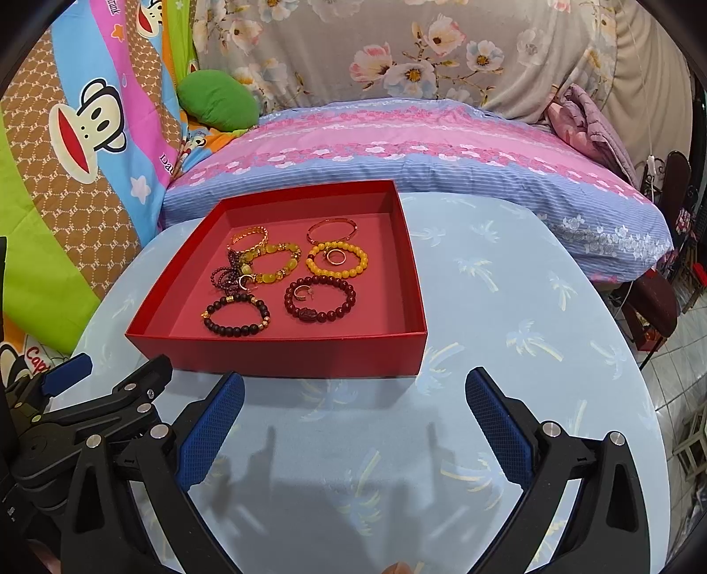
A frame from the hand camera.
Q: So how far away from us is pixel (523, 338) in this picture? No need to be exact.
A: Roughly 20 cm.
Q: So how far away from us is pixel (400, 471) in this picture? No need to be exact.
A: Roughly 14 cm.
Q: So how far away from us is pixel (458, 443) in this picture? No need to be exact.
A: Roughly 15 cm.
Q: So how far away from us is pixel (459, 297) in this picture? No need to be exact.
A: Roughly 24 cm.
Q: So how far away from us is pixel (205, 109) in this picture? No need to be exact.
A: Roughly 63 cm.
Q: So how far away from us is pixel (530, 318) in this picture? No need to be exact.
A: Roughly 21 cm.
